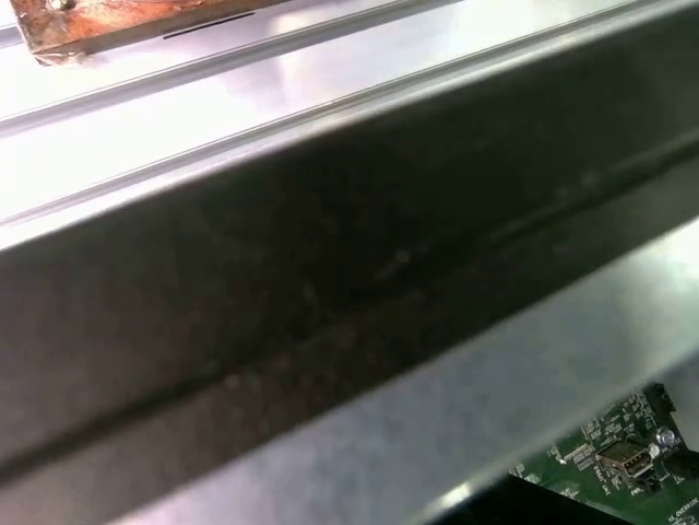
- depth of the spot at (x=108, y=149)
Give it in cm. Just the number.
= 18.4
- Straight-line distance, the spot at (x=115, y=152) to the spot at (x=135, y=121)? Give it in cm. Just the number.
= 1.6
- The spot at (x=135, y=121) — depth? Give it in cm. Just the number.
= 18.8
- I want the one farther from the camera, the spot at (x=115, y=152) or the spot at (x=428, y=54).
= spot at (x=428, y=54)
- What's the depth to the spot at (x=596, y=499)? Give it in cm. Just the number.
= 17.9
- How far from the camera would you say the spot at (x=670, y=473) is? Give it in cm. Just the number.
= 18.6
